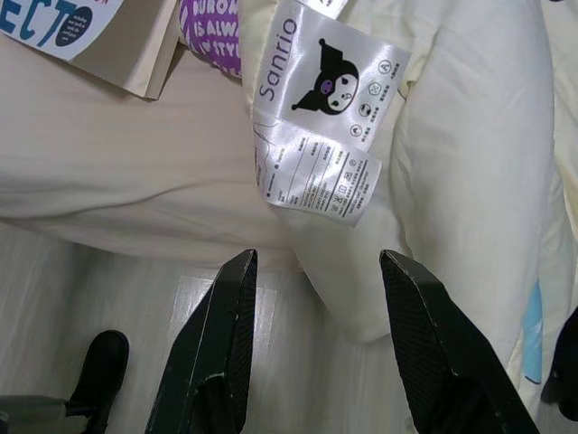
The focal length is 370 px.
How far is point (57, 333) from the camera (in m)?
0.65
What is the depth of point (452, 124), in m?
0.19
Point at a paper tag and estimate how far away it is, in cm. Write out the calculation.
Location: (330, 79)
Opposite edges: (264, 51), (390, 101)
Apparent span = sqrt((390 - 264)^2 + (101 - 51)^2) = 136 px
True span ≈ 7.9 cm
Depth = focal length * true span / apparent span = 370 * 7.9 / 136 = 21.5 cm
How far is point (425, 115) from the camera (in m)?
0.20
